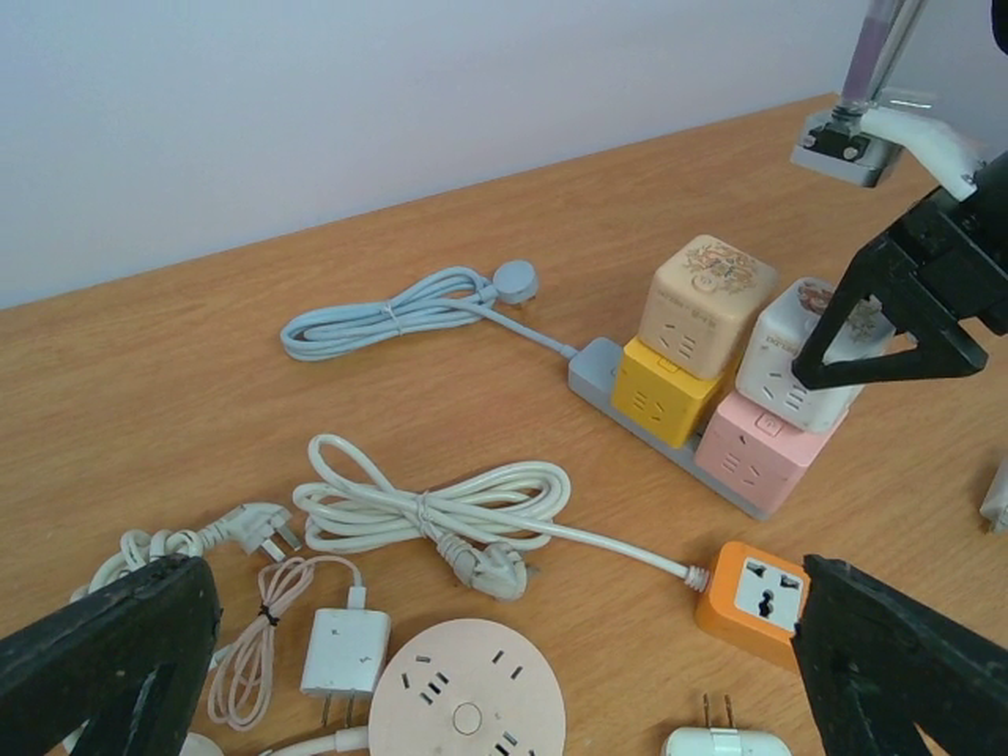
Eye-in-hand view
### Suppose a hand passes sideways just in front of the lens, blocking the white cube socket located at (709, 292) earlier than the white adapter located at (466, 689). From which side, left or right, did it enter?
right

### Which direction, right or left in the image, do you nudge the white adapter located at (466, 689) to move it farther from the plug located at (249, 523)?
right

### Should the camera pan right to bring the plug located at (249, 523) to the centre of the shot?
no

